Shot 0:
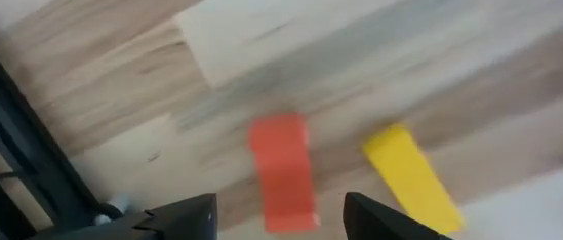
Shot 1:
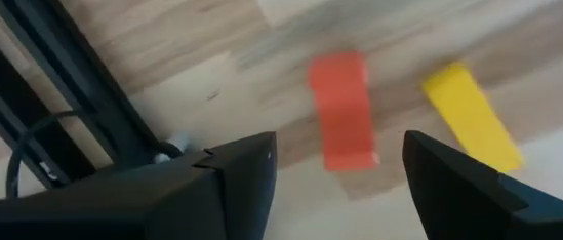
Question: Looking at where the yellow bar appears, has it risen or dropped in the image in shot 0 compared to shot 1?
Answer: dropped

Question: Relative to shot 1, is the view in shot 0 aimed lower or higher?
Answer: higher

